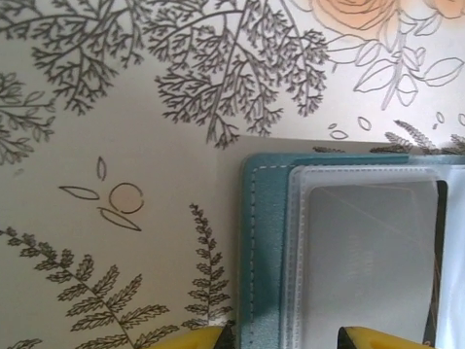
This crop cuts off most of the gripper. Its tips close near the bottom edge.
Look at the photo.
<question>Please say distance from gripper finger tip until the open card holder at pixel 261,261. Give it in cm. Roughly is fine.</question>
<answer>2</answer>
